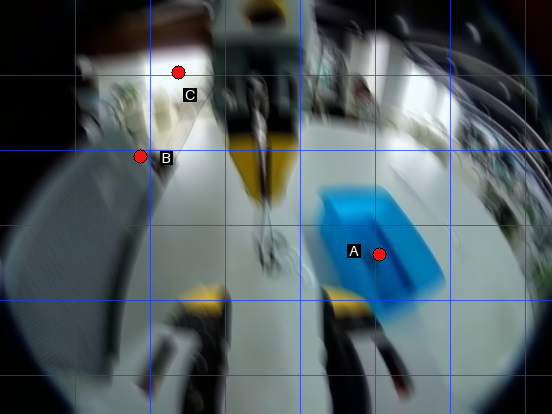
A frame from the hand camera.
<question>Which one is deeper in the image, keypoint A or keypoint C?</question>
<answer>keypoint C</answer>
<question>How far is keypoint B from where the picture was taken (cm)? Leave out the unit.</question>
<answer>25.7</answer>
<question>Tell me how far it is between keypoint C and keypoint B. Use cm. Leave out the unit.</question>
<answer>449.2</answer>
